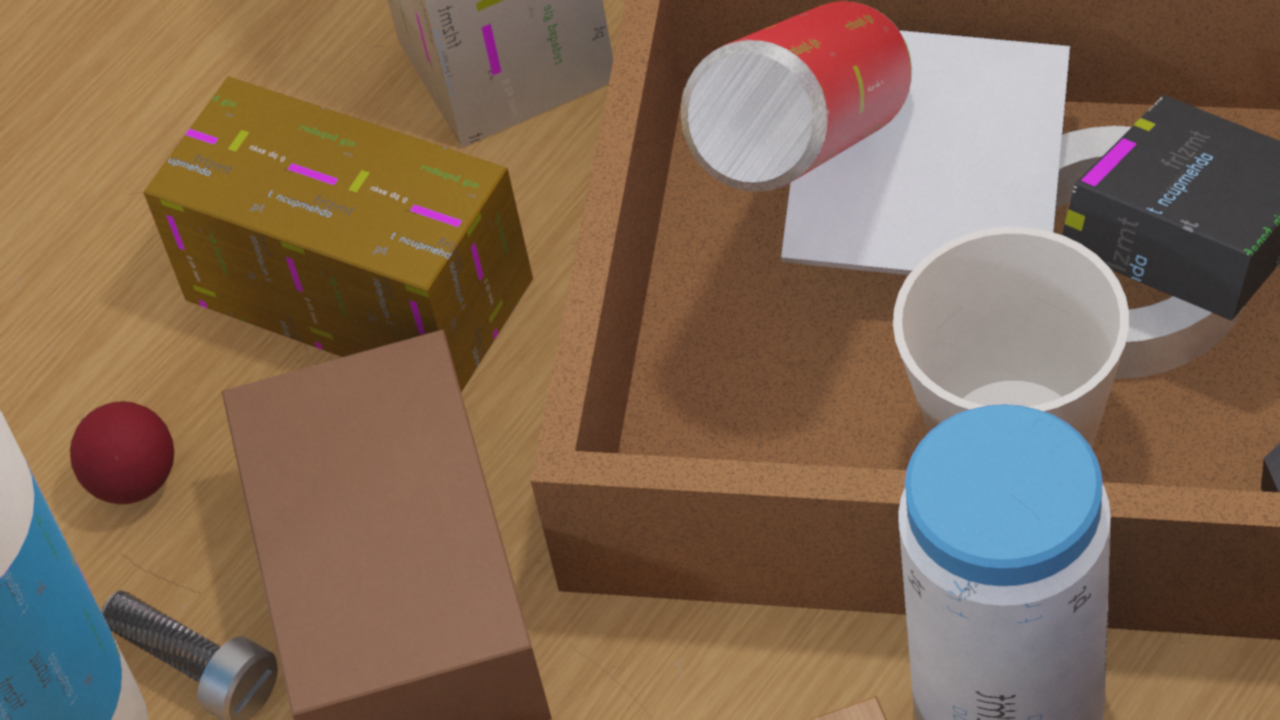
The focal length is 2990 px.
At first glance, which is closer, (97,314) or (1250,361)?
(1250,361)

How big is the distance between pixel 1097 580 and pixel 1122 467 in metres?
0.161

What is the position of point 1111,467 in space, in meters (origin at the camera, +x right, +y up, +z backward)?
(0.177, -0.040, -1.120)

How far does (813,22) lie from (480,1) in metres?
0.164

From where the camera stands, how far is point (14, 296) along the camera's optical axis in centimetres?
123.2

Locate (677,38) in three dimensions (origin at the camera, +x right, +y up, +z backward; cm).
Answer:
(1.5, 13.2, -122.9)

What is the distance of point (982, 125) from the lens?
3.822 ft

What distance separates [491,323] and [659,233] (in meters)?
0.081

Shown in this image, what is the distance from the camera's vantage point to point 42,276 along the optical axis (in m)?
1.237

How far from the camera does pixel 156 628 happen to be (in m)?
1.103

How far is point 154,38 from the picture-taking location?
1.309m

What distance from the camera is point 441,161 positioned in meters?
1.154

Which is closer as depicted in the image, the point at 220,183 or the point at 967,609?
the point at 967,609

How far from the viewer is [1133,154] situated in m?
1.116

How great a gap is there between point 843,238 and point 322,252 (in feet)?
0.654

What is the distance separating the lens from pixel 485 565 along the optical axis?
3.499 ft

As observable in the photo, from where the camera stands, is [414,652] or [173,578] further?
[173,578]
